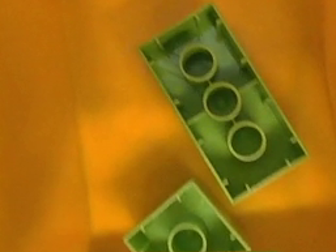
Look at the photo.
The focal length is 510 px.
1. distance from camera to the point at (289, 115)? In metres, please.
0.194 metres.
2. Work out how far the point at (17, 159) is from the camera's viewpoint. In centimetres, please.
14.7 centimetres.
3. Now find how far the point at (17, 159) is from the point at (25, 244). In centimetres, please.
2.4 centimetres.
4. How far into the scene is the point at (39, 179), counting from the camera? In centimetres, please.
16.1 centimetres.
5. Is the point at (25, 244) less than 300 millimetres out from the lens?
Yes.
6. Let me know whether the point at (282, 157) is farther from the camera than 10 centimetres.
Yes.
